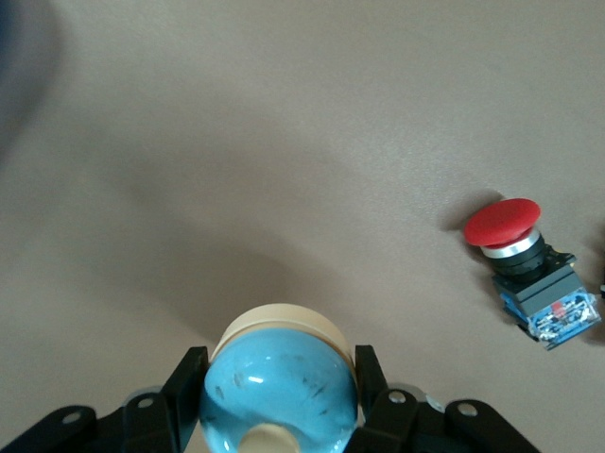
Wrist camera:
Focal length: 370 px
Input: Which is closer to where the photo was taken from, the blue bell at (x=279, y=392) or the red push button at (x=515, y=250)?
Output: It's the blue bell.
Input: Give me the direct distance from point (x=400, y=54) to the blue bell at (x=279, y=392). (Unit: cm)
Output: 17.6 centimeters or so.
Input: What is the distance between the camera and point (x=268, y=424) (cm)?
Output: Maybe 11.6 centimeters.
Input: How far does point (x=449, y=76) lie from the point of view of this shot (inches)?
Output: The depth is 7.8 inches.
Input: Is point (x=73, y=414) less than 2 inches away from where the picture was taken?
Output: no
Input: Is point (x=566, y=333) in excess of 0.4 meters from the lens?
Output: no
